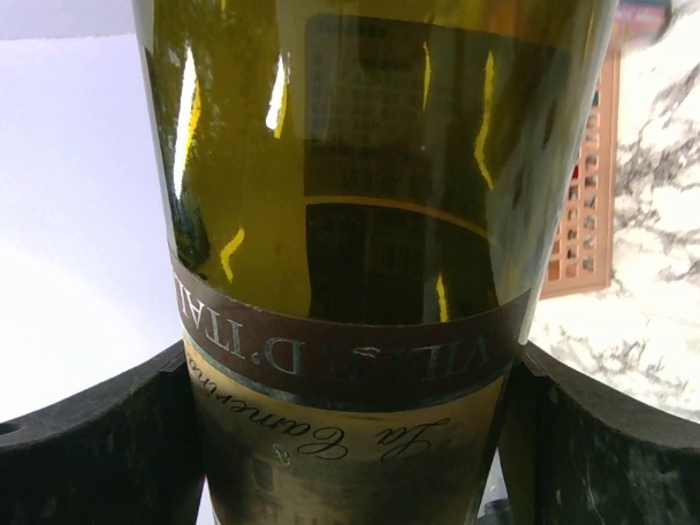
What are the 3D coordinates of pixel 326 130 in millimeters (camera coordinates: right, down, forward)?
(-3, -17, 66)

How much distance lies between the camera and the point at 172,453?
0.333 feet

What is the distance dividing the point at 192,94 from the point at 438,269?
43mm

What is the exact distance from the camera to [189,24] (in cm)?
6.6

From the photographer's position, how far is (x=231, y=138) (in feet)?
0.229

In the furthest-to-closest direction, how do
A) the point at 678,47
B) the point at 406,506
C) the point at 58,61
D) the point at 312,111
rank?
the point at 58,61 → the point at 678,47 → the point at 406,506 → the point at 312,111

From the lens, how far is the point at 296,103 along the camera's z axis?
65 mm

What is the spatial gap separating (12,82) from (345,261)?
0.918 m

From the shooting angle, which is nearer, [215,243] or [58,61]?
[215,243]

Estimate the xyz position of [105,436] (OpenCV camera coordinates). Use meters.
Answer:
(-0.037, 0.027, 0.078)

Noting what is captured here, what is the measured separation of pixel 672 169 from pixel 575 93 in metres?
0.431

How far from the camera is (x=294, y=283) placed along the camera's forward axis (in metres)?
0.075

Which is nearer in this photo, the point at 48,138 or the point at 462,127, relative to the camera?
the point at 462,127

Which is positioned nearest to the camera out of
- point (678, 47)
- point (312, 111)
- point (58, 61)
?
point (312, 111)

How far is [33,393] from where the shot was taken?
0.810m

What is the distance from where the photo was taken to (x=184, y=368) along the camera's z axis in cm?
10.8

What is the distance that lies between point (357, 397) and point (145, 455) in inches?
1.61

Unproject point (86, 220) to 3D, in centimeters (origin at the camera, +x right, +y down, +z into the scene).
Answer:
(-41.4, -6.6, 80.8)

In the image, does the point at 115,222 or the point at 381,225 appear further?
the point at 115,222

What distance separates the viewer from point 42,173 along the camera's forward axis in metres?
0.795

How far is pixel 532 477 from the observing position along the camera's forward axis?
96 mm

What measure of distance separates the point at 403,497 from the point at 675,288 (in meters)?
0.449

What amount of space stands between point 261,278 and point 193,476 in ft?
0.205
